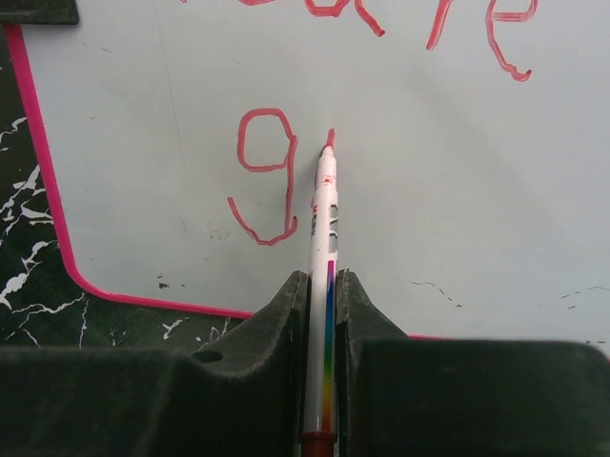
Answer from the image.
- Depth to the surface at (x=493, y=228), please.
- The distance between the camera and the surface at (x=493, y=228) comes out to 21.5 centimeters.
- Checking: how far is the surface at (x=348, y=102) from my camera right now?
- The estimated depth of the surface at (x=348, y=102) from the camera is 17.7 centimeters.
- Please verify whether the lens is less than 50 centimeters from the surface at (x=163, y=242). Return a boolean.
- True
- Depth of the surface at (x=218, y=135) from the viewer?
- The range from the camera to the surface at (x=218, y=135) is 19.2 centimeters.
- Tell me the distance from the viewpoint to the surface at (x=351, y=304).
- The distance between the lens and the surface at (x=351, y=304) is 10.9 centimeters.
- What's the 3D distance the surface at (x=436, y=28) to the surface at (x=348, y=102)?
- From the surface at (x=436, y=28) to the surface at (x=348, y=102) it is 4.5 centimeters.
- Quick one: depth of the surface at (x=436, y=28)?
- The z-distance from the camera to the surface at (x=436, y=28) is 15.5 centimeters.
